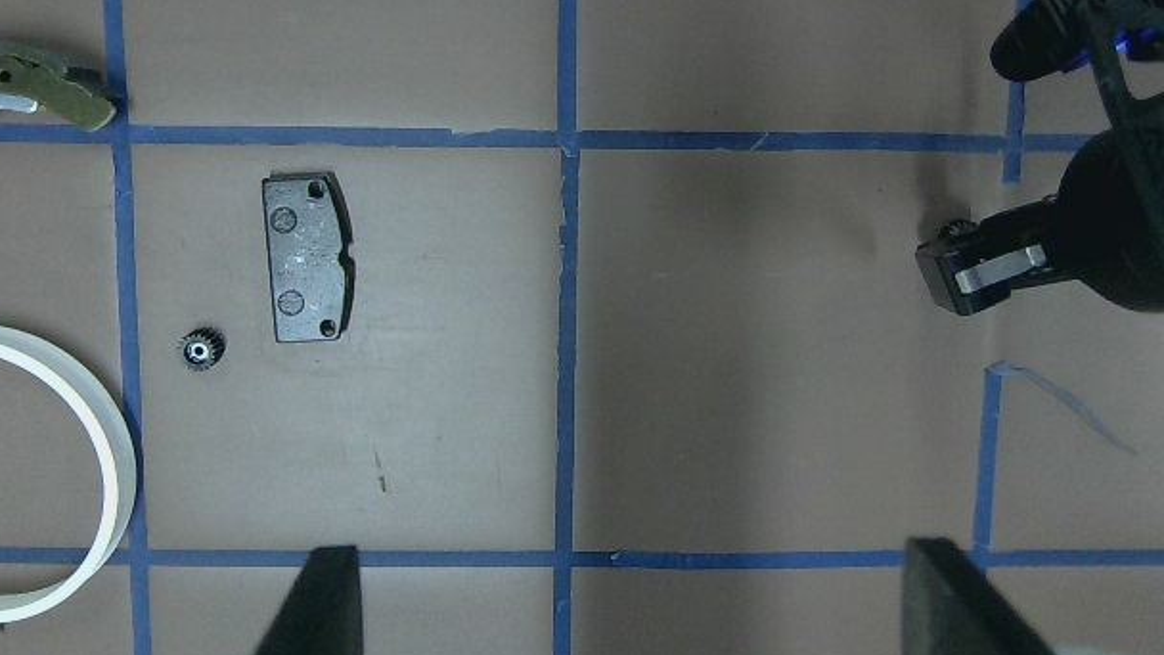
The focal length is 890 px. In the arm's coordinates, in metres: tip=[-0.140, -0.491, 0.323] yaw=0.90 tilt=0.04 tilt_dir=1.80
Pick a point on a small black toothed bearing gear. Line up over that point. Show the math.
Small black toothed bearing gear: pixel (203, 343)
Where the gripper would land: (569, 296)
Gap right in the image ≈ -0.198 m
Gap up in the image ≈ -0.019 m
Image right, in the arm's axes = (cos(yaw), sin(yaw)) = (cos(0.90), sin(0.90)) = (0.622, 0.783)
Image up, in the arm's axes = (-sin(yaw), cos(yaw)) = (-0.783, 0.622)
Move = gap right × image right + gap up × image up = -0.198 × (0.622, 0.783) + (-0.019) × (-0.783, 0.622) = (-0.108, -0.167) m
Goal = tip + move = (-0.140, -0.491) + (-0.108, -0.167) = (-0.248, -0.658) m
Length of the move = √((-0.108)² + (-0.167)²) = 0.199 m
Lined up before the move (within 0.02 m)? 0.199 ≥ 0.02, so no
